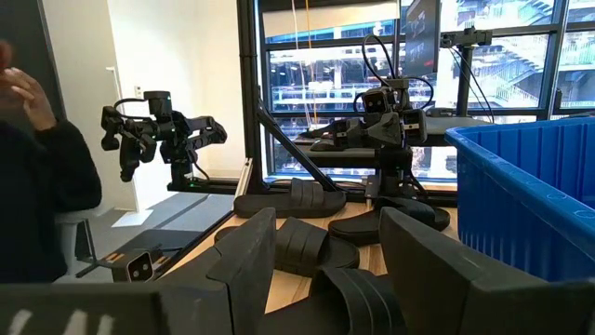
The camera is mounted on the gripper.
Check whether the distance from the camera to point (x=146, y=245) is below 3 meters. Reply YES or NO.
YES
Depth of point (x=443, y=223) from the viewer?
It's 0.60 meters away.
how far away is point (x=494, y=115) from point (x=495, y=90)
Straight line: 0.29 meters.
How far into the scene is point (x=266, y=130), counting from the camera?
Around 0.83 meters.
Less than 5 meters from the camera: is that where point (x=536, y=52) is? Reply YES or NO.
YES
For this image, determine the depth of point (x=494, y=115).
I'd estimate 3.26 meters.
